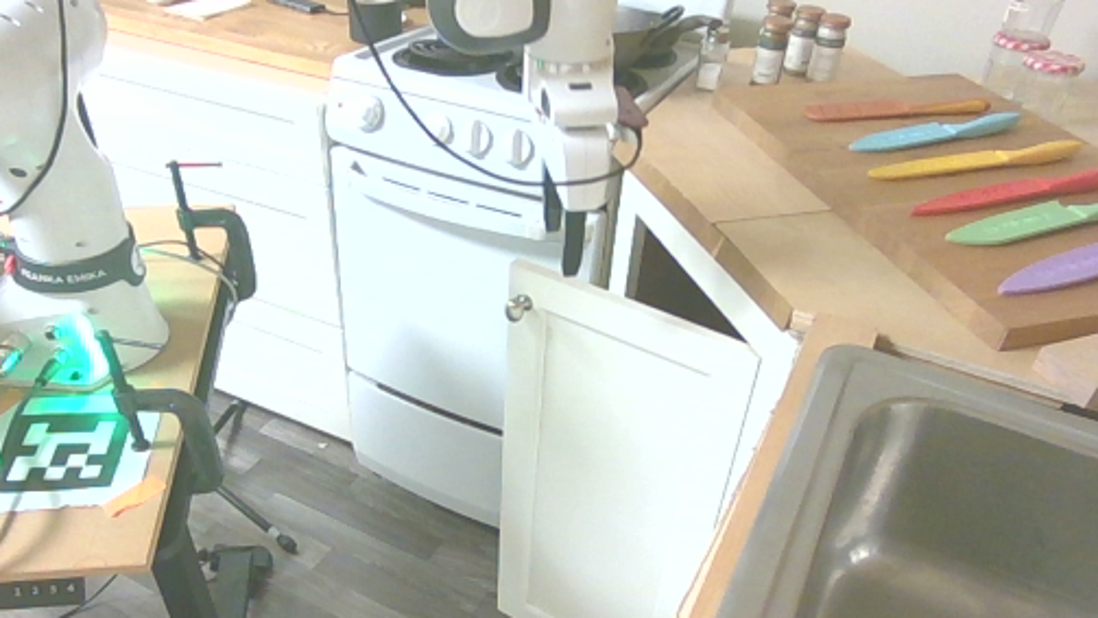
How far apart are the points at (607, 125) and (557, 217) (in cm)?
20.0
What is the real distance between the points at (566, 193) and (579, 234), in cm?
8.5
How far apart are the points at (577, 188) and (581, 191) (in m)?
0.005
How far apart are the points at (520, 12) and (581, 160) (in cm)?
14.0
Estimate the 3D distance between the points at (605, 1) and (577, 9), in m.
0.028
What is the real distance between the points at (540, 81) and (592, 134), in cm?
7.3
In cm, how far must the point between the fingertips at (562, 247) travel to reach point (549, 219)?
4.3
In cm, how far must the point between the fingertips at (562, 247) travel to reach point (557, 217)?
4.3
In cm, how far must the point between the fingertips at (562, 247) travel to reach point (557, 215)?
4.5
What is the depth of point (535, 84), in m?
0.817
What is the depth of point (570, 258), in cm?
91.5
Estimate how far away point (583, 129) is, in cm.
79.7
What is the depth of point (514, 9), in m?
0.752
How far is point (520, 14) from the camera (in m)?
0.754
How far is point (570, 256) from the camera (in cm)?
91.3
